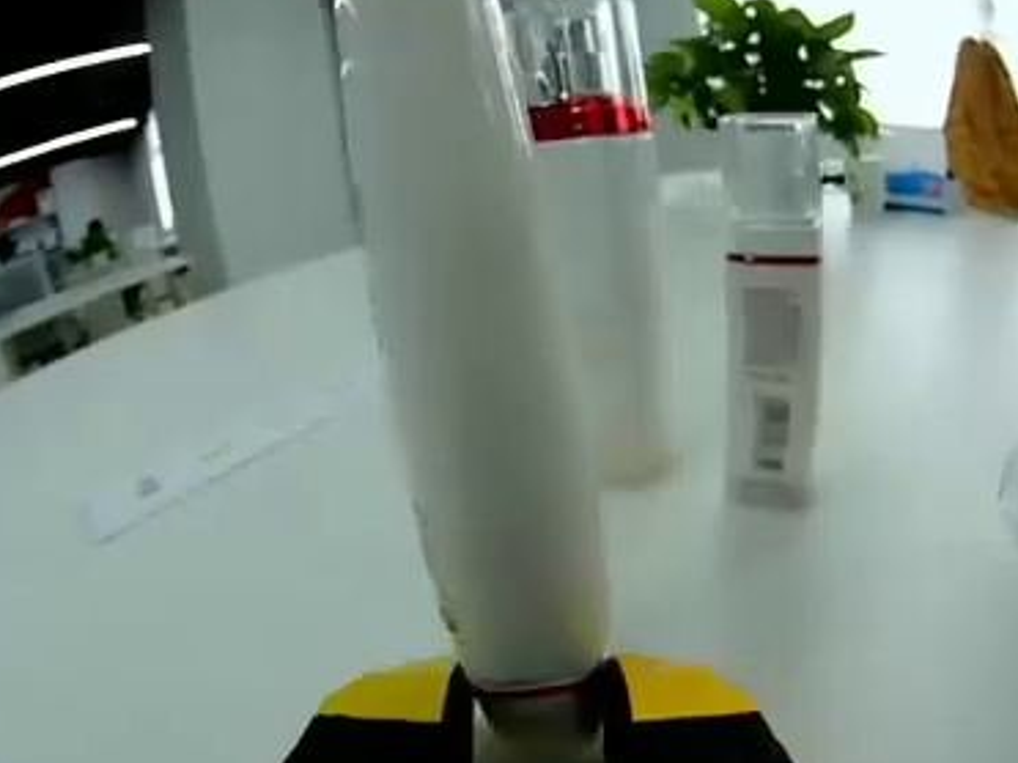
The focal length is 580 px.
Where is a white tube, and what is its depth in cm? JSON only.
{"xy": [467, 306], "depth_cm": 6.6}
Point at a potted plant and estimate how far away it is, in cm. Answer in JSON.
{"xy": [758, 56], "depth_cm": 69.1}
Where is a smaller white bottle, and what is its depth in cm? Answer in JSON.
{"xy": [772, 188], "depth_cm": 14.3}
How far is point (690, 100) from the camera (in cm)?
79.4
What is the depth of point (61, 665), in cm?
13.6
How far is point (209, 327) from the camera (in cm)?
58.2
